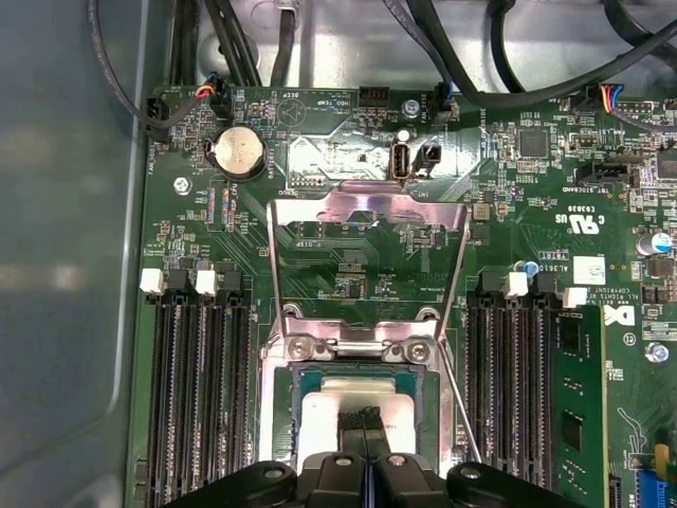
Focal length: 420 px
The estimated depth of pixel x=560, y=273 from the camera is 17.1 centimetres.
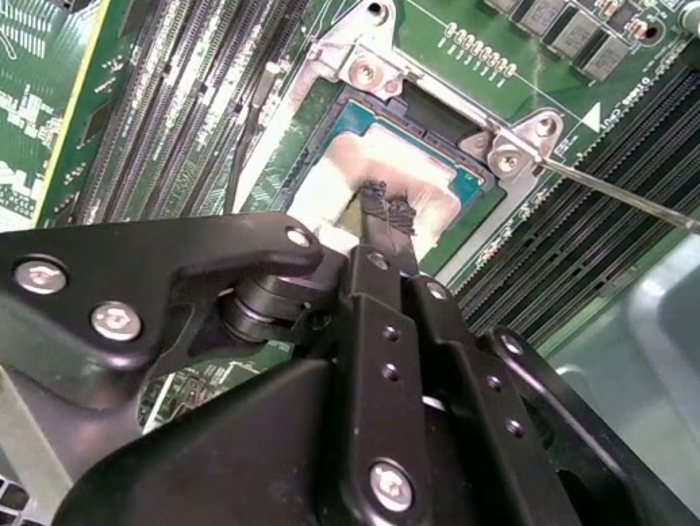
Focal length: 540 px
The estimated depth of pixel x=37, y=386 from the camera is 6.7 centimetres.
